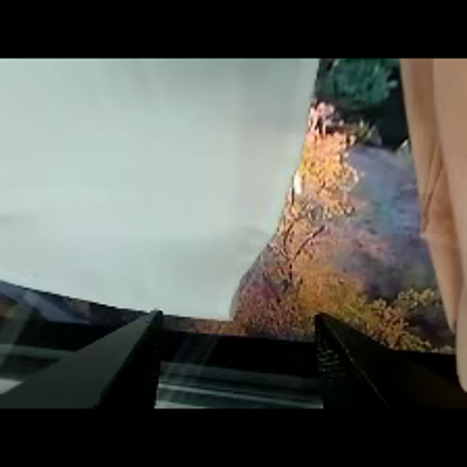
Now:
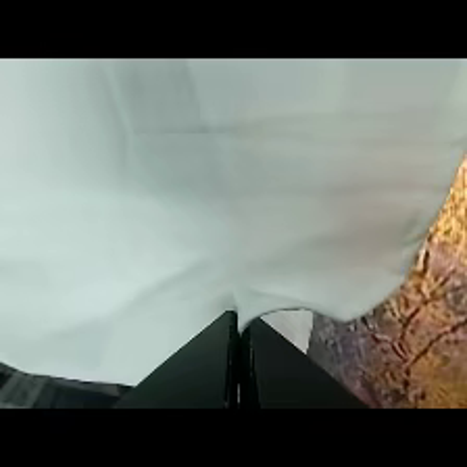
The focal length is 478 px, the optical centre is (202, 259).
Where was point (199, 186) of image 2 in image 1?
[157, 182]
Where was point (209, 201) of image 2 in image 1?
[164, 191]
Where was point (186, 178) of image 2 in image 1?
[149, 177]
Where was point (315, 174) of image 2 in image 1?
[227, 174]
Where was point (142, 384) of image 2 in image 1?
on the gripper
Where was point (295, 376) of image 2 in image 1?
on the gripper
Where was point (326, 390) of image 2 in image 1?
on the gripper
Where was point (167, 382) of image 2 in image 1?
on the gripper
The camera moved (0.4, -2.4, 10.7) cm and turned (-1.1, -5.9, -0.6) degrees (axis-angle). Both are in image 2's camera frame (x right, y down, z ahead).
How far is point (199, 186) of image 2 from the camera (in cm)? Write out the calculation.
Match in image 1: (157, 182)
Lens distortion: small
Corrected for the turn = (157, 182) rotated by (1.1, 5.9, 0.6) degrees = (207, 173)
Shift in y = 173 - 186 = -13 px
Pixels from centre = 173 - 259 = -86 px
Depth = (focal length × move down - pixels from centre × move ahead) / shift = (478 × (-2.4) - (-86) × 10.7) / (-13) = (-1147.2 - (-920.2)) / (-13) = -227 / (-13) = 17.5 cm
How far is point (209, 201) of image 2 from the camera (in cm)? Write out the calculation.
Match in image 1: (164, 191)
Lens distortion: small
Corrected for the turn = (164, 191) rotated by (1.1, 5.9, 0.6) degrees = (214, 182)
Shift in y = 182 - 201 = -19 px
Pixels from centre = 182 - 259 = -77 px
Depth = (focal length × move down - pixels from centre × move ahead) / shift = (478 × (-2.4) - (-77) × 10.7) / (-19) = (-1147.2 - (-823.9)) / (-19) = -323.3 / (-19) = 17.0 cm
